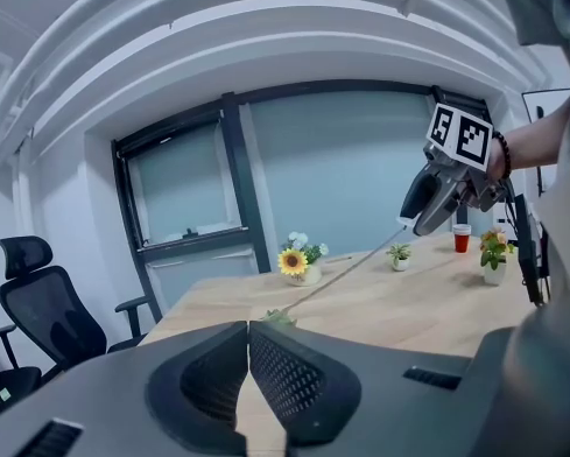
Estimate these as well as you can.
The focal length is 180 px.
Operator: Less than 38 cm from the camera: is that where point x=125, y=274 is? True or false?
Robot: False
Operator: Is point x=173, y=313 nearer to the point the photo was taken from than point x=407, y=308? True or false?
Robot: False
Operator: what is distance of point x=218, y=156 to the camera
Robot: About 101.5 cm
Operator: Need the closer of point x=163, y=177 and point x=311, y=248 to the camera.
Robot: Point x=311, y=248
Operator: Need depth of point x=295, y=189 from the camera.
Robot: About 110.5 cm
